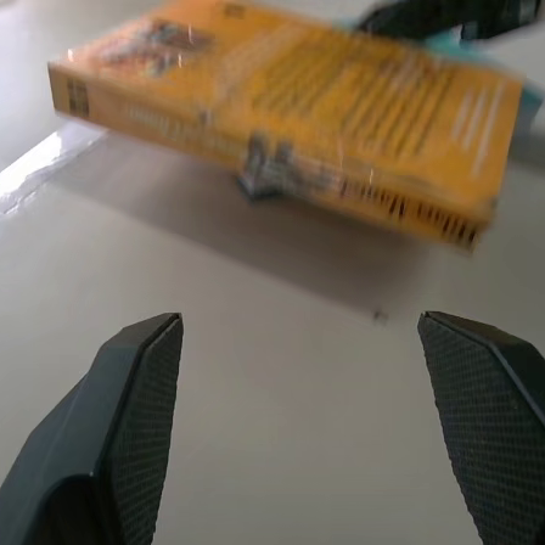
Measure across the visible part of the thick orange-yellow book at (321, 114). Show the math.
True size ~ 24.5 cm
Edge pixels: (81, 47), (505, 165)
Size in the image = sqrt((505 - 81)**2 + (165 - 47)**2) = 440 px
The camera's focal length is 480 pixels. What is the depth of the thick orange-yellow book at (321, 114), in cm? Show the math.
Distance from the camera = focal length * true size / size in the image = 480 * 24.5 / 440 = 26.7 cm
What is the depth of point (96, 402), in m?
0.067
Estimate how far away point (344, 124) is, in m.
0.254
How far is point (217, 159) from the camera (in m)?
0.255
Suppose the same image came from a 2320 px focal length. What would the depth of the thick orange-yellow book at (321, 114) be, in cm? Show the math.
Distance from the camera = focal length * true size / size in the image = 2320 * 24.5 / 440 = 129.2 cm
